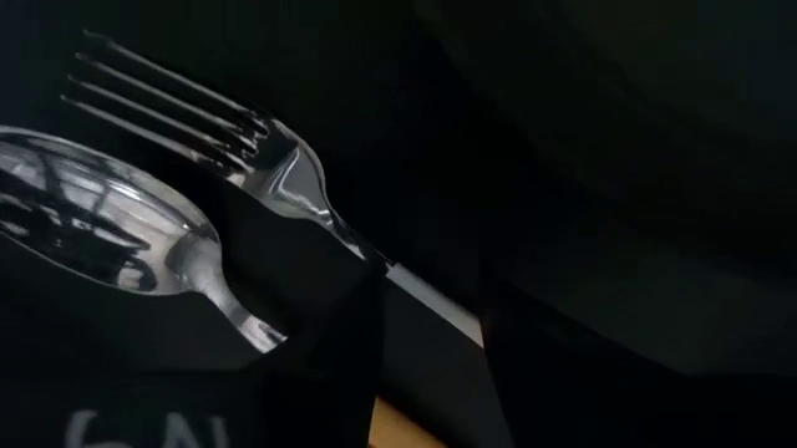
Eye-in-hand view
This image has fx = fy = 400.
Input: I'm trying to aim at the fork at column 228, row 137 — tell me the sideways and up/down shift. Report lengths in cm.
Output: 5.0 left / 4.3 up
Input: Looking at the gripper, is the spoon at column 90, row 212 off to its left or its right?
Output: left
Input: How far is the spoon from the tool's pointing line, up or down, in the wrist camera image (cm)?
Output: 2.5 up
